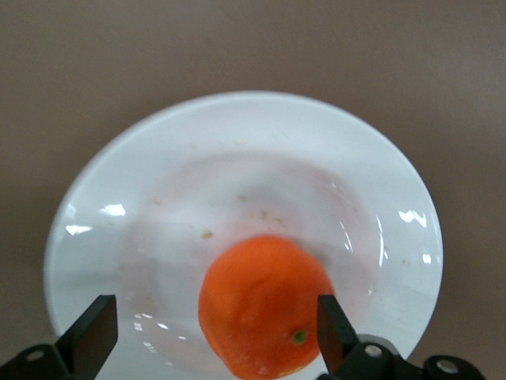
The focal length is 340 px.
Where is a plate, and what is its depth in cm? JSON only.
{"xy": [220, 170], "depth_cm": 19.0}
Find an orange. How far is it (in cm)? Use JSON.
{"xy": [263, 287], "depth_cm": 16.8}
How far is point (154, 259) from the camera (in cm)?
20.2
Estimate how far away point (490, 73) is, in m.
0.209
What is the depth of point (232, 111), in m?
0.174
